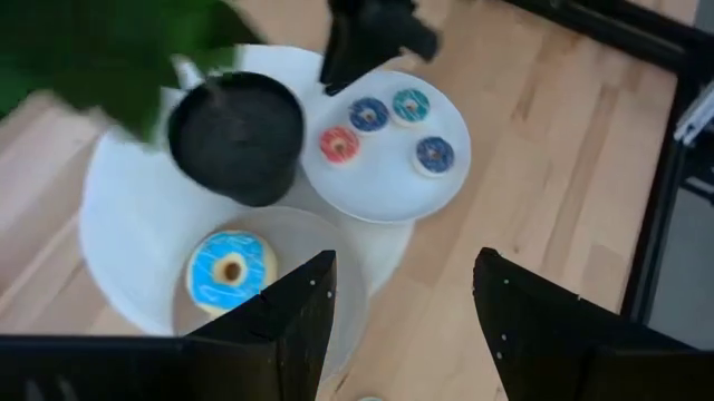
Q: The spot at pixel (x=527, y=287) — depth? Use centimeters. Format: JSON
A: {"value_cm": 8}
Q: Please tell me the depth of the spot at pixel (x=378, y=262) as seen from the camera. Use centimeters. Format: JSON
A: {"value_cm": 39}
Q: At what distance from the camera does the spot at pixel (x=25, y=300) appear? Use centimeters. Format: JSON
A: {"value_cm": 35}
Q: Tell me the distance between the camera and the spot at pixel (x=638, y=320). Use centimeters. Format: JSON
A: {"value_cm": 38}
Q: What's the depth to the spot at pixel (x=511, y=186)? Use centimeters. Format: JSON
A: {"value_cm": 43}
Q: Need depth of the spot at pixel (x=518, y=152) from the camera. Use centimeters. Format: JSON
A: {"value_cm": 45}
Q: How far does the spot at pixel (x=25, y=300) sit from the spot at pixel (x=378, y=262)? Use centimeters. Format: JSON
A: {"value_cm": 35}
